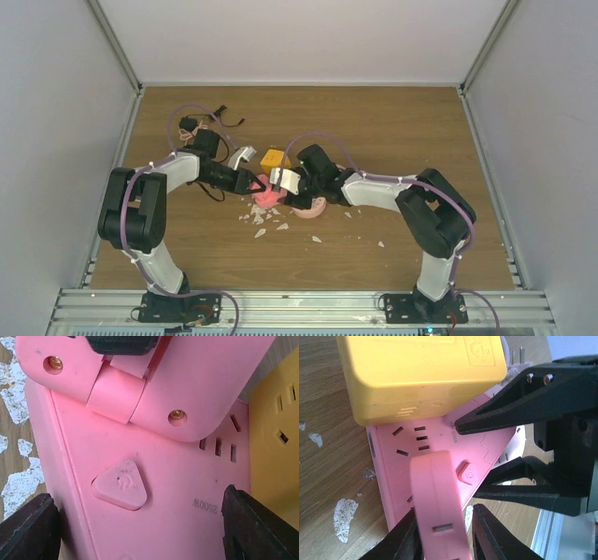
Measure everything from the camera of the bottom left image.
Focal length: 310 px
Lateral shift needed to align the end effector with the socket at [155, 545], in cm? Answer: It's 0.4 cm to the right.
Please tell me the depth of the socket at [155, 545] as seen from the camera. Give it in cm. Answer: About 8.4 cm.
